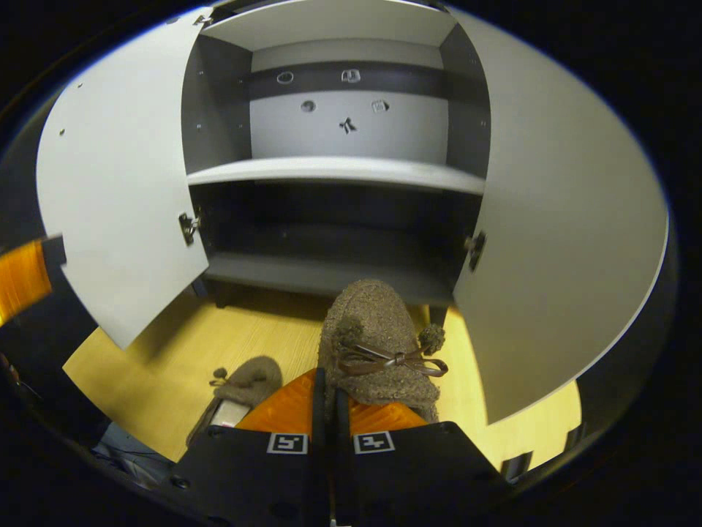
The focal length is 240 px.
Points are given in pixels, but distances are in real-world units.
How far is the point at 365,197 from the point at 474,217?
31.3 cm

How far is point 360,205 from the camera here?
57.6 cm

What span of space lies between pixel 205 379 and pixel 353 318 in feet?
1.068

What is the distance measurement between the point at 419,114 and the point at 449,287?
451mm

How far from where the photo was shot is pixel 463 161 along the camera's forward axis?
1.253 feet

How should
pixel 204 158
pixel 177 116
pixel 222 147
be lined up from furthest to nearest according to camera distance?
1. pixel 222 147
2. pixel 204 158
3. pixel 177 116

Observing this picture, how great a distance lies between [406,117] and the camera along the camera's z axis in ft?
1.448

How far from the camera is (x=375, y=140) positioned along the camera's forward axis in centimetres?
48.6

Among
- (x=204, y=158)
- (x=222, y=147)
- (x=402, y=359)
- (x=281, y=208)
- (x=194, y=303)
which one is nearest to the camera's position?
(x=402, y=359)

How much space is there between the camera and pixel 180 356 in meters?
0.320

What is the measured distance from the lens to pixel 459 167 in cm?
41.1

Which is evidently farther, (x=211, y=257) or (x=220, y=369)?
(x=211, y=257)

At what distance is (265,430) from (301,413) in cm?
1.9

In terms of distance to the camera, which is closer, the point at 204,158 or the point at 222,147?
the point at 204,158

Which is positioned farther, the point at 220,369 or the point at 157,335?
the point at 157,335

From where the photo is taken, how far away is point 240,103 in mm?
399

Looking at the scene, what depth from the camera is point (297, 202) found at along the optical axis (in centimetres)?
58.7

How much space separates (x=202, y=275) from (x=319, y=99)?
0.531m

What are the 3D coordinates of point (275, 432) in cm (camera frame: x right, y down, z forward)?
(-2.6, 7.2, 6.2)

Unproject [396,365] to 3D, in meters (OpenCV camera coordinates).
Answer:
(0.026, 0.062, 0.113)

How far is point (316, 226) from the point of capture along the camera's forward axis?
571mm

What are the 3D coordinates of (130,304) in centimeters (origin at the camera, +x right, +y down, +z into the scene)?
(-30.0, 6.2, 20.6)

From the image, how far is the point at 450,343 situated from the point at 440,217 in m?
0.297
